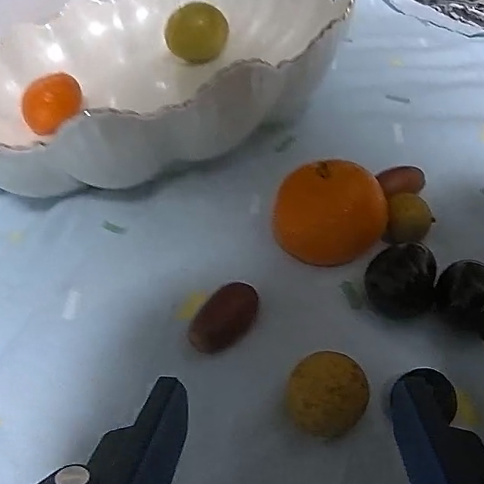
### In which direction, leftward or rightward from the camera, would a sideways sweep of the small mandarin at (51, 102) bring it into contact with the speckled yellow fruit at (328, 394)?
rightward

### If this photo were cut into a left photo and a right photo, which one, right or left, would the speckled yellow fruit at (328, 394) mostly fit into?
right

### Suppose someone insists the small mandarin at (51, 102) is not farther from the camera than the speckled yellow fruit at (328, 394). Are they right or wrong?
wrong

### Printing this photo line by line beginning at the top, would the speckled yellow fruit at (328, 394) start printing later than the small mandarin at (51, 102)?
yes

